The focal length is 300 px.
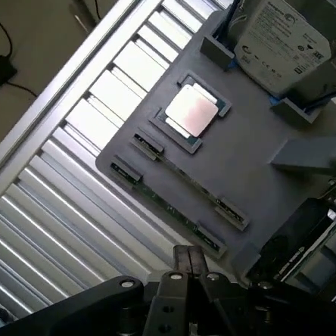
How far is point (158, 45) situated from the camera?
31.8 centimetres

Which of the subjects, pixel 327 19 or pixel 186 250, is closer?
pixel 186 250

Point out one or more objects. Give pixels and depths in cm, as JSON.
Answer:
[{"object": "slatted table", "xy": [59, 190], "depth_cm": 32.4}, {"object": "square silver processor", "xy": [188, 112], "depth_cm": 29.8}, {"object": "ram", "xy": [175, 205], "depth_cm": 31.6}, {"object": "grey holder", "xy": [247, 155], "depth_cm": 31.2}]

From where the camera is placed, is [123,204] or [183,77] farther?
[123,204]

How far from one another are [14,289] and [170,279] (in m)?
0.293

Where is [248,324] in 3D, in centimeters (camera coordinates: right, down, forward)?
(2.1, 4.1, 7.7)

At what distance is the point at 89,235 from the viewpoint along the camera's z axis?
324mm

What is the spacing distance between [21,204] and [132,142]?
147 mm

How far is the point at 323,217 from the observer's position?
0.239 meters

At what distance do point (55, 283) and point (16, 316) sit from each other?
0.059 m

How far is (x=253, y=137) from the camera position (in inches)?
12.25

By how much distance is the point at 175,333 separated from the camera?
0.073 metres

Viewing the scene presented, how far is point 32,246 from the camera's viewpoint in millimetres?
326

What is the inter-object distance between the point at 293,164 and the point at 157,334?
219mm

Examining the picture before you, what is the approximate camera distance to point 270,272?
25.0 cm

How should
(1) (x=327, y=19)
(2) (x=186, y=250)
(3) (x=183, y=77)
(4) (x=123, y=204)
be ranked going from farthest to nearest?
(4) (x=123, y=204) → (3) (x=183, y=77) → (1) (x=327, y=19) → (2) (x=186, y=250)

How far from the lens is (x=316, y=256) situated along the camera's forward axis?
0.325 m

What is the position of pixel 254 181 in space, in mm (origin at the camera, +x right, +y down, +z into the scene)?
(90, 14, 312)
